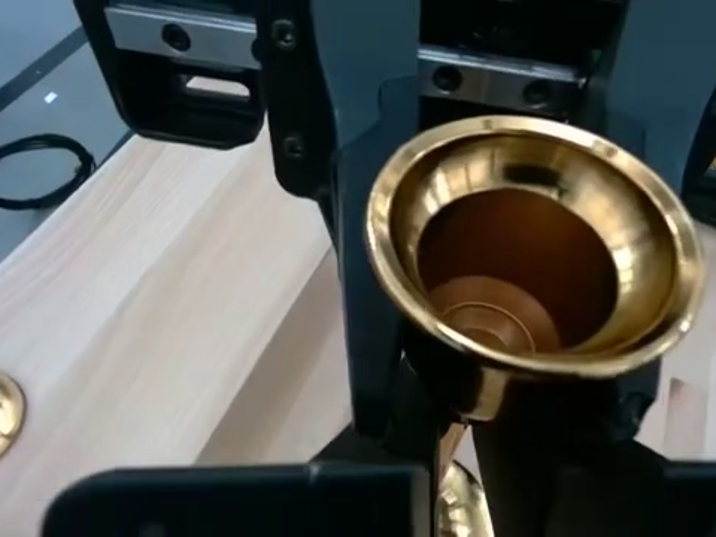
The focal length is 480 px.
The depth of point (527, 294) is 79 mm.
Looking through the camera, point (42, 52) is about 1797 mm away.
Point (187, 369) is at a depth of 342 mm.
